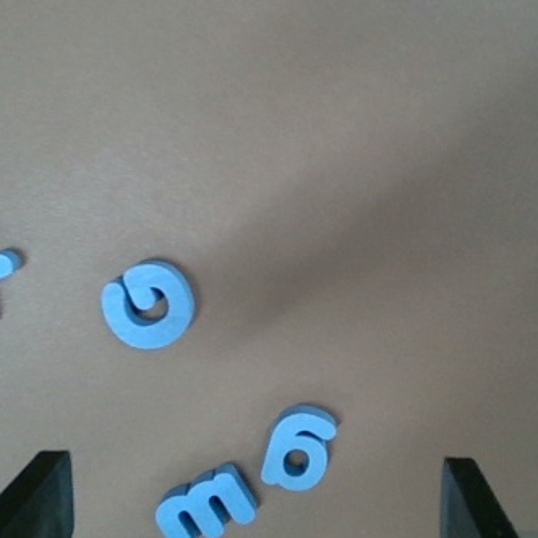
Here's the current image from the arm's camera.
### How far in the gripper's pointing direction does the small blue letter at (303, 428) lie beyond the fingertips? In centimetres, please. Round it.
8 centimetres

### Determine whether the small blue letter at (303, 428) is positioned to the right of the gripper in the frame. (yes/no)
Yes

